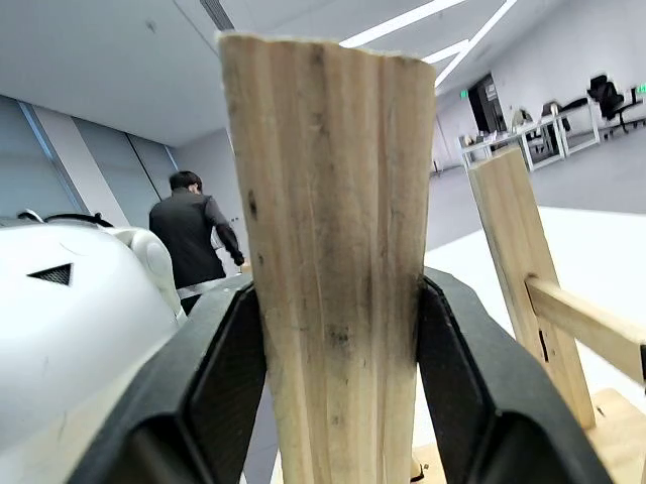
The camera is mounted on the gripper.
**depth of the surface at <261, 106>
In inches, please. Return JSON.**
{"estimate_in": 2.5}

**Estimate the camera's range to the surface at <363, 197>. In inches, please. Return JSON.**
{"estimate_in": 2.7}

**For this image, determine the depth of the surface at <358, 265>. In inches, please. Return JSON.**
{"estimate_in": 2.9}

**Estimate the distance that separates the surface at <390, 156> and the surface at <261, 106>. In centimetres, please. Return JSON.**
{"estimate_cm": 2.9}

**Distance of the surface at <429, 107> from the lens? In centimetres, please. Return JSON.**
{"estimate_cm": 6.9}

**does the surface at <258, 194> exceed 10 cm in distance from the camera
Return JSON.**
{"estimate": false}

